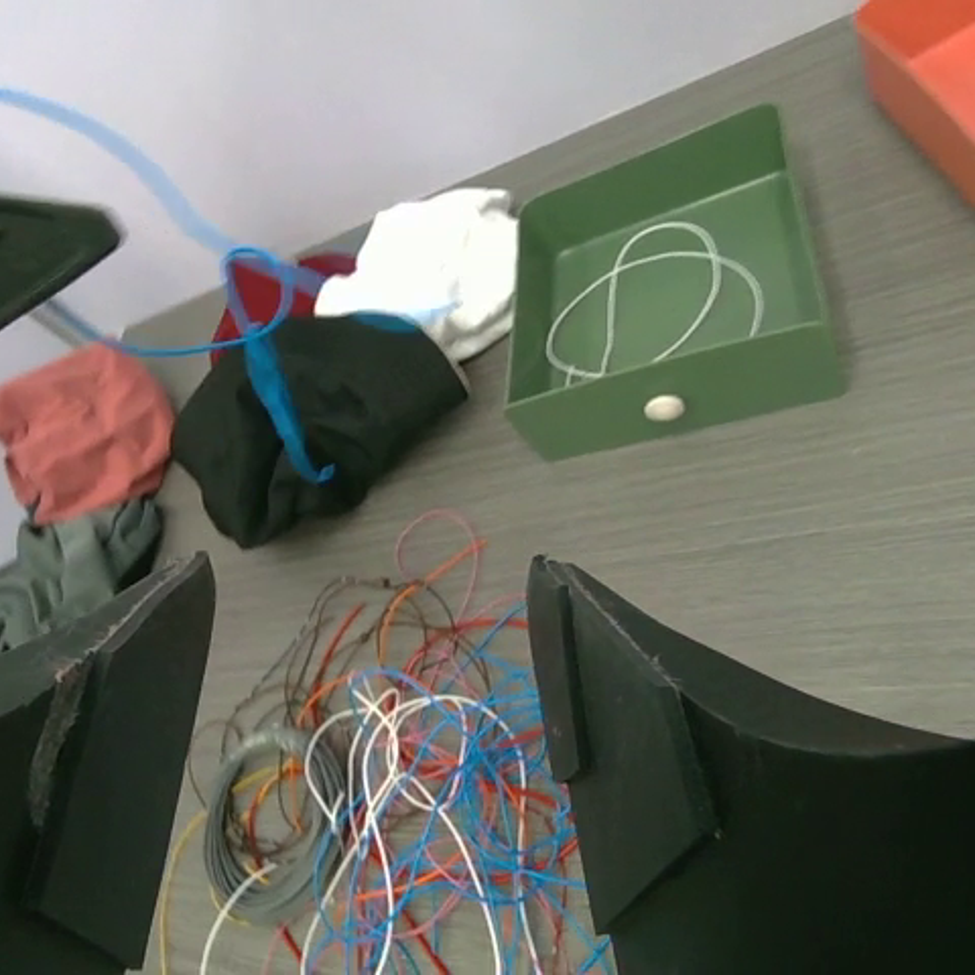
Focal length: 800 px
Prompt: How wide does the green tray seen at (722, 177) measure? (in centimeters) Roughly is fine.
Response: The green tray seen at (722, 177): about 19 centimeters.

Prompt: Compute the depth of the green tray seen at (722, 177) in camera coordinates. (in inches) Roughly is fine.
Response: Looks like 22 inches.

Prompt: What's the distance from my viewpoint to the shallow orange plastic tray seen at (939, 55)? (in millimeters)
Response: Roughly 509 millimeters from the viewpoint.

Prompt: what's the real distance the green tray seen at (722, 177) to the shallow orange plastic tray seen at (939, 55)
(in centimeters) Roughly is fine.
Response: Roughly 15 centimeters.

